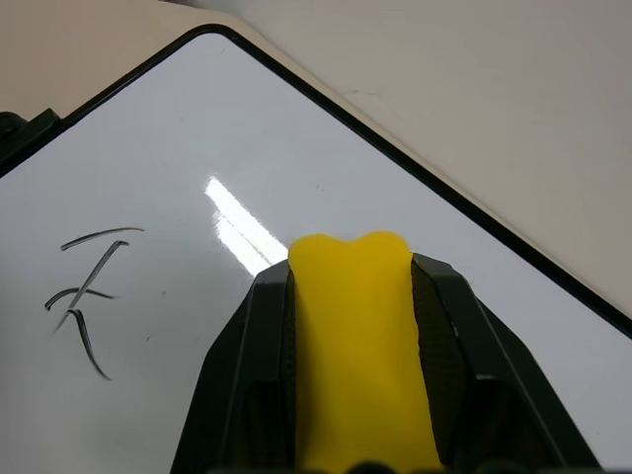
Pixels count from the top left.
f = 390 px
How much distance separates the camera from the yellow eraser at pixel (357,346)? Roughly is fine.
3 inches
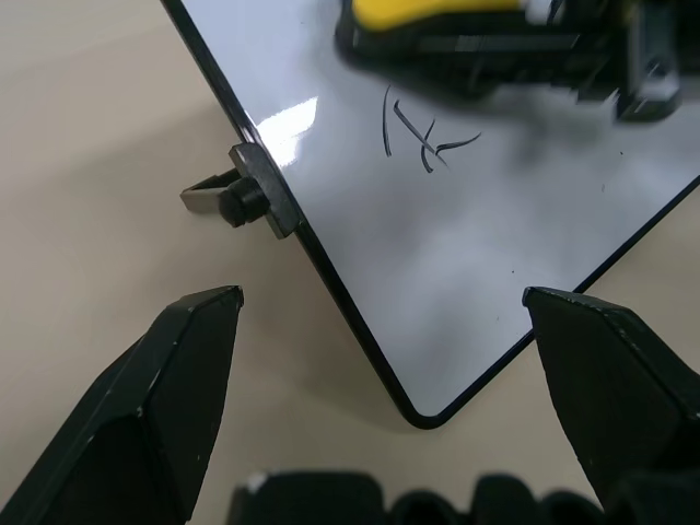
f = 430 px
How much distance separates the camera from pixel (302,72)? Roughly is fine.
6 inches
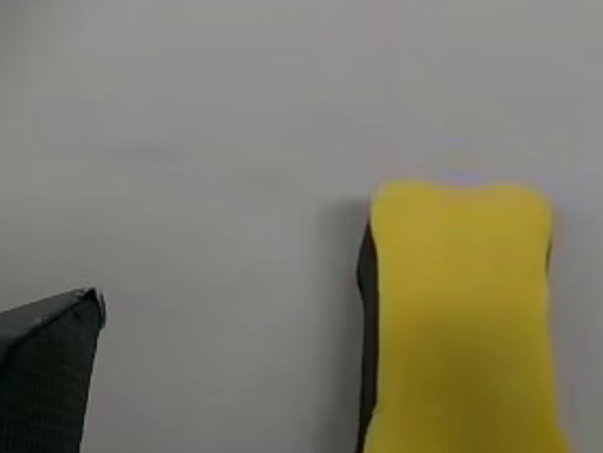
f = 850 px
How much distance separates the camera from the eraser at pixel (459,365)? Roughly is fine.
6 inches
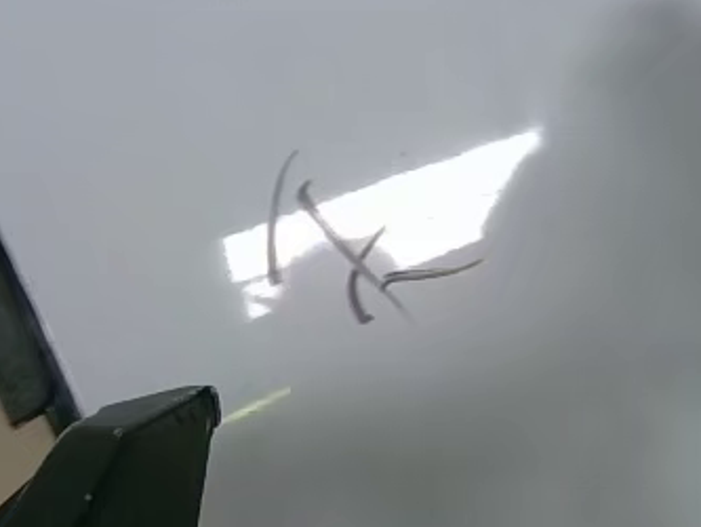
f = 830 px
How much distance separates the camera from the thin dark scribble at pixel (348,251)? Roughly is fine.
6 inches
